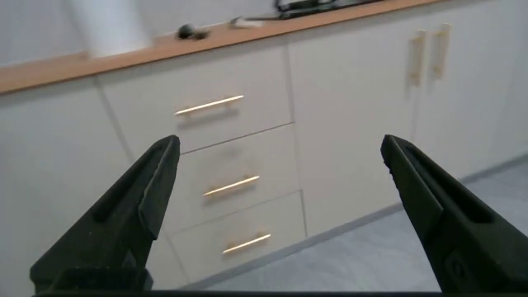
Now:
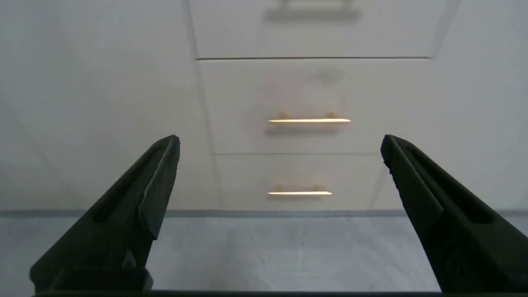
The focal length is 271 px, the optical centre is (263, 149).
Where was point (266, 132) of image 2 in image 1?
[204, 204]
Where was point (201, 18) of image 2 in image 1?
[135, 141]
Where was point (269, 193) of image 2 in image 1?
[224, 252]
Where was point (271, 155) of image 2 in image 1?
[214, 220]
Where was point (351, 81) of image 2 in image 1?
[250, 150]
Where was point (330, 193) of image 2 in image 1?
[270, 234]
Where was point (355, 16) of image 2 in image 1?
[236, 113]
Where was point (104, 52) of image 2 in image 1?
[63, 183]
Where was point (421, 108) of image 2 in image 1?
[304, 153]
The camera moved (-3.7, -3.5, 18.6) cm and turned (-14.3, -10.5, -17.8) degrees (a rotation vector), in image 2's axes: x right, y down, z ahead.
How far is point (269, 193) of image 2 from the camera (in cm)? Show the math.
In image 1: (224, 252)
Lens distortion: small
Corrected for the turn = (224, 252) rotated by (14.3, 10.5, 17.8) degrees = (257, 172)
Parallax in y = 172 - 193 = -21 px
Pixels from centre = 172 - 149 = 23 px
Depth = (focal length * move down - pixels from centre * move ahead) / parallax = (271 * (-3.5) - 23 * 18.6) / (-21) = (-948.5 - 427.8) / (-21) = -1376.3 / (-21) = 65.5 cm
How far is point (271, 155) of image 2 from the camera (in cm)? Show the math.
In image 1: (214, 220)
Lens distortion: small
Corrected for the turn = (214, 220) rotated by (14.3, 10.5, 17.8) degrees = (256, 141)
Parallax in x = 256 - 271 = -15 px
Pixels from centre = 256 - 263 = -7 px
Depth = (focal length * move right - pixels from centre * move ahead) / parallax = (271 * (-3.7) - (-7) * 18.6) / (-15) = (-1002.7 - (-130.2)) / (-15) = -872.5 / (-15) = 58.2 cm
